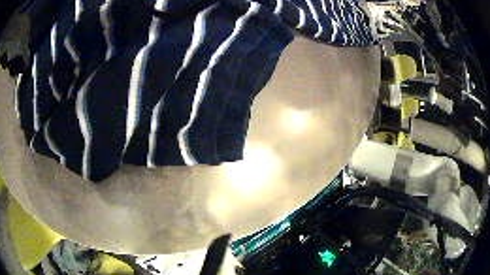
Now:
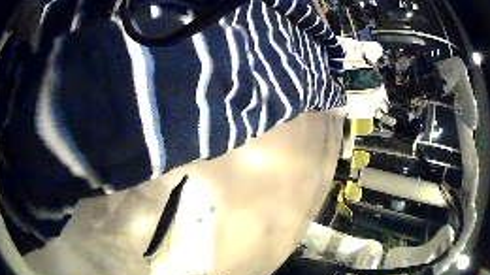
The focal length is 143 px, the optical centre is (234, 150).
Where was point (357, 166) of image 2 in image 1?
[406, 116]
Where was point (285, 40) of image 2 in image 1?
out of view
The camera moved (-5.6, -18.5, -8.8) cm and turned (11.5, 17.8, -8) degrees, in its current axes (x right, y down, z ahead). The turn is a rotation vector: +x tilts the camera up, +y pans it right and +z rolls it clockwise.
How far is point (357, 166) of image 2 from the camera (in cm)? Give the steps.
Same point in image 1: (406, 116)
Lens distortion: too large to triangulate
Depth ≈ 255.0 cm
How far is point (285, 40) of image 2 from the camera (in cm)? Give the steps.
Same point in image 1: out of view, so can't triangulate
Depth ≈ 15.0 cm
